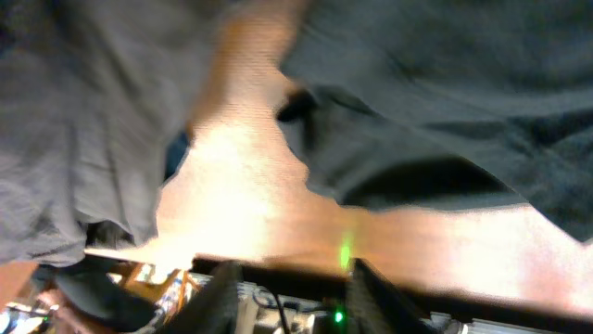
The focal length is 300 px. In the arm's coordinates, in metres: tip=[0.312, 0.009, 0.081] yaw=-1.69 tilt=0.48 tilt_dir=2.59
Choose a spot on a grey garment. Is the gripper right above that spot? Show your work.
Grey garment: at (456, 79)
Spot straight below the gripper: (328, 124)
Gap right in the image ≈ 0.042 m
Gap up in the image ≈ 0.034 m
Image right, in the arm's axes = (cos(yaw), sin(yaw)) = (cos(-1.69), sin(-1.69)) = (-0.119, -0.993)
Image up, in the arm's axes = (-sin(yaw), cos(yaw)) = (0.993, -0.119)
Move = gap right × image right + gap up × image up = 0.042 × (-0.119, -0.993) + 0.034 × (0.993, -0.119) = (0.029, -0.046) m
Target = tip + move = (0.312, 0.009) + (0.029, -0.046) = (0.341, -0.037) m
Length of the move = √(0.029² + (-0.046)²) = 0.054 m
Lined up (within 0.02 m)? 0.054 ≥ 0.02, so no
